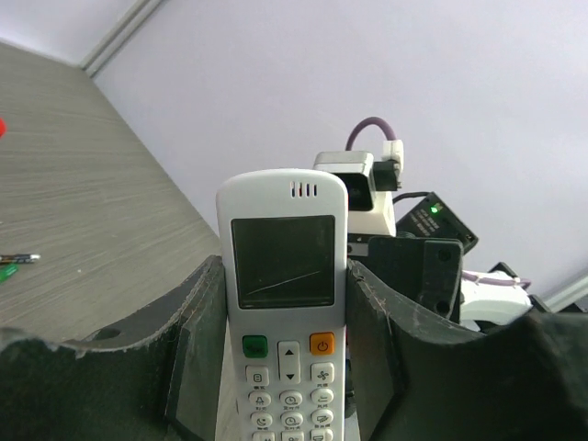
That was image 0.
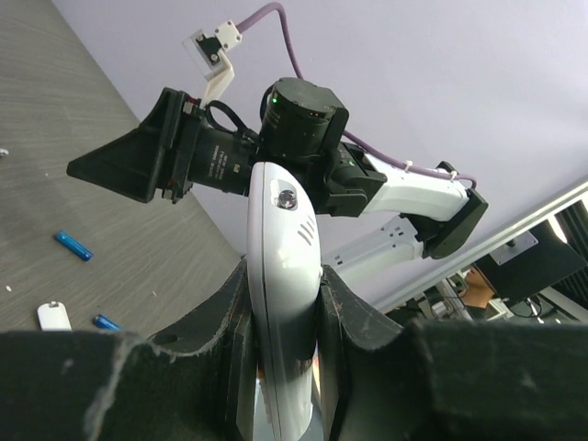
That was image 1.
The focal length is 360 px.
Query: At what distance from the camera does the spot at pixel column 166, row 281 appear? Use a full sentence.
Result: In this image, the depth of the spot at pixel column 166, row 281 is roughly 0.519 metres.
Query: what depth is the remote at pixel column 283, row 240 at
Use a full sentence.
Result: Measured from the camera, the remote at pixel column 283, row 240 is 0.091 metres away.
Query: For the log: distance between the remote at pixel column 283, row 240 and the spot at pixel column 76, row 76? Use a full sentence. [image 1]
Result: A string stretched from the remote at pixel column 283, row 240 to the spot at pixel column 76, row 76 would measure 0.709 metres.
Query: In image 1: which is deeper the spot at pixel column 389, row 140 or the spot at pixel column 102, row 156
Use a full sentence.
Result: Given the spot at pixel column 389, row 140 and the spot at pixel column 102, row 156, the farther one from the lens is the spot at pixel column 389, row 140.
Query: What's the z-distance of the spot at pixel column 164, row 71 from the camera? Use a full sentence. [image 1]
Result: The spot at pixel column 164, row 71 has a depth from the camera of 0.773 metres.
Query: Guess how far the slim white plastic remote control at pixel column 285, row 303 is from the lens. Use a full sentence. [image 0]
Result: The slim white plastic remote control at pixel column 285, row 303 lies at roughly 0.131 metres from the camera.
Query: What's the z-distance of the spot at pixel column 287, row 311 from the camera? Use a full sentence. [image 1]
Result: Along the camera's viewing axis, the spot at pixel column 287, row 311 is 0.104 metres out.
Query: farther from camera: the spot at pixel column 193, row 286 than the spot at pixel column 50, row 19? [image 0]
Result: no
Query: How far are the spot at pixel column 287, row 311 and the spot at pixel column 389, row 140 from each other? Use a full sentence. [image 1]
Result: distance from the spot at pixel column 287, row 311 to the spot at pixel column 389, row 140 is roughly 0.767 metres
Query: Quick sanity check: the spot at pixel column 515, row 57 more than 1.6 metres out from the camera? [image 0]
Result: no
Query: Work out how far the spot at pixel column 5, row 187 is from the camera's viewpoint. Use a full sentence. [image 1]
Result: From the look of it, the spot at pixel column 5, row 187 is 0.359 metres from the camera.
